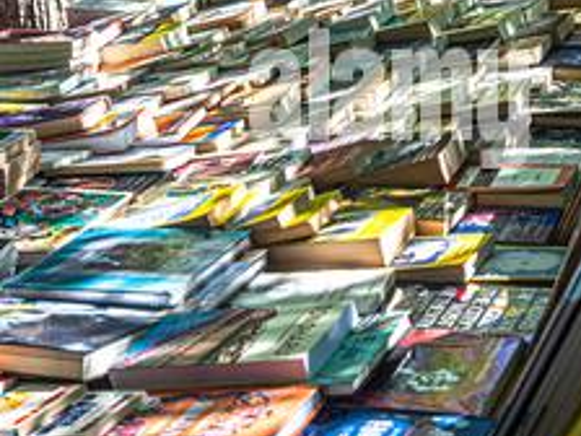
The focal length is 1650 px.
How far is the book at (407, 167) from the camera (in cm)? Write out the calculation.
Edges: (359, 184), (465, 155)
Real span ≈ 22.7 cm
Span in the image = √((465 − 359)² + (184 − 155)²) = 110 px
Depth = focal length × real span ÷ span in the image = 1650 × 22.7 ÷ 110 = 340.5 cm
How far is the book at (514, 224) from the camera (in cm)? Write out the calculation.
Edges: (456, 227), (558, 226)
Real span ≈ 19.7 cm
Span in the image = √((558 − 456)² + (227 − 226)²) = 102 px
Depth = focal length × real span ÷ span in the image = 1650 × 19.7 ÷ 102 = 318.7 cm
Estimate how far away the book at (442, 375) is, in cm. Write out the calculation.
Edges: (363, 404), (522, 343)
Real span ≈ 25.9 cm
Span in the image = √((522 − 363)² + (404 − 343)²) = 170 px
Depth = focal length × real span ÷ span in the image = 1650 × 25.9 ÷ 170 = 251.4 cm
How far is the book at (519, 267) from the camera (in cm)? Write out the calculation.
Edges: (477, 263), (563, 265)
Real span ≈ 15.6 cm
Span in the image = √((563 − 477)² + (265 − 263)²) = 86 px
Depth = focal length × real span ÷ span in the image = 1650 × 15.6 ÷ 86 = 299.3 cm
